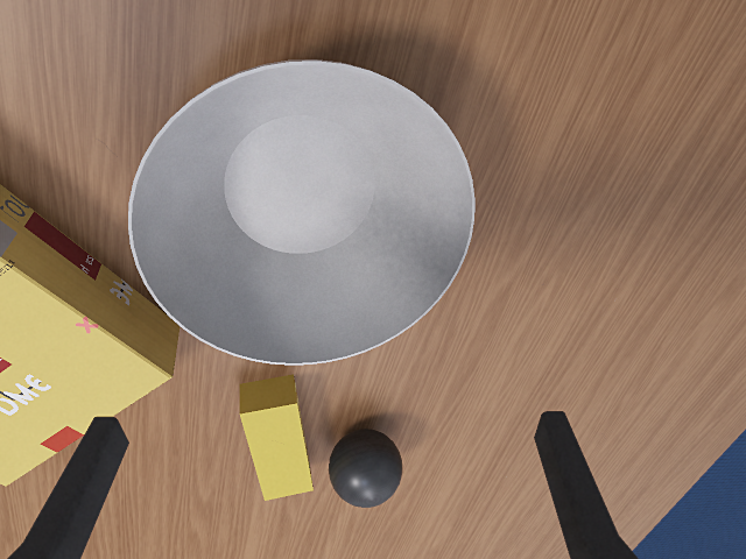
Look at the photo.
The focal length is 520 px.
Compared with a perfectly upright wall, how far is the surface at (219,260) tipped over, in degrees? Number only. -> 43
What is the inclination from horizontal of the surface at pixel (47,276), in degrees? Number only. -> 90
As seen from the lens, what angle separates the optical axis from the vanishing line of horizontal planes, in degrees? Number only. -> 53
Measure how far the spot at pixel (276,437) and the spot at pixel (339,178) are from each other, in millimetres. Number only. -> 141
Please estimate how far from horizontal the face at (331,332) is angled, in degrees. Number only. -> 65
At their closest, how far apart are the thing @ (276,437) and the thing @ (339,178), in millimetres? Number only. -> 53
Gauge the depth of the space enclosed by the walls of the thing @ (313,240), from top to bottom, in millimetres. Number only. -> 41
